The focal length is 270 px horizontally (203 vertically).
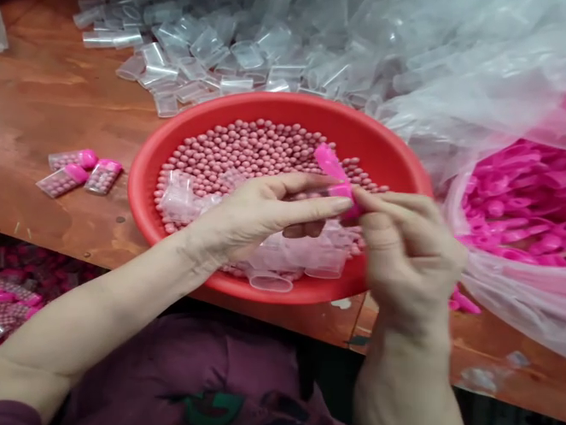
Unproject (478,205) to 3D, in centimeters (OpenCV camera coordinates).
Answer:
(28.0, -1.0, 51.9)

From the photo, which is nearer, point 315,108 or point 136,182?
point 136,182

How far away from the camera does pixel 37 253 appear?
0.529m

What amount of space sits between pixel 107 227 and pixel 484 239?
0.516 m

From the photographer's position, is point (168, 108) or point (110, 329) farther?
point (168, 108)

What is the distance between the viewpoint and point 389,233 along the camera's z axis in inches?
8.67

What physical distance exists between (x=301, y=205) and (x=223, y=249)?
0.074m

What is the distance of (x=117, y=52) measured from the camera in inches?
18.51

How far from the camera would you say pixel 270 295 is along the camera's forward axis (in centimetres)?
25.8

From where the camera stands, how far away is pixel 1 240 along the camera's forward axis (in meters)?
0.498

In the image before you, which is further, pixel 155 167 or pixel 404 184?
pixel 404 184

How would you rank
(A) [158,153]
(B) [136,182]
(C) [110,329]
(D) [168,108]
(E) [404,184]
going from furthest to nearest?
(D) [168,108] → (E) [404,184] → (A) [158,153] → (B) [136,182] → (C) [110,329]

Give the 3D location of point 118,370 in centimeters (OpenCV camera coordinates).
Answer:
(-19.2, 25.6, 27.0)

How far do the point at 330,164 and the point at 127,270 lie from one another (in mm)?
195

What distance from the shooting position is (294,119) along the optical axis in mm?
394

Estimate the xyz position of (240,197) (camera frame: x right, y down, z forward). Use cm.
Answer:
(-3.3, -1.5, 21.2)

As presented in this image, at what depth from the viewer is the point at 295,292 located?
0.903 ft

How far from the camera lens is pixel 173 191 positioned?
1.021 ft

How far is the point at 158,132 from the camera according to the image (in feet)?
0.964

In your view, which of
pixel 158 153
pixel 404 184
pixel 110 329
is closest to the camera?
pixel 110 329

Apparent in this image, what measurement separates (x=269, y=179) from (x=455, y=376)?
1.395ft

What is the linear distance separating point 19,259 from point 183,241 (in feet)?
2.193

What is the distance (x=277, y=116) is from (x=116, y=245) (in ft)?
1.052
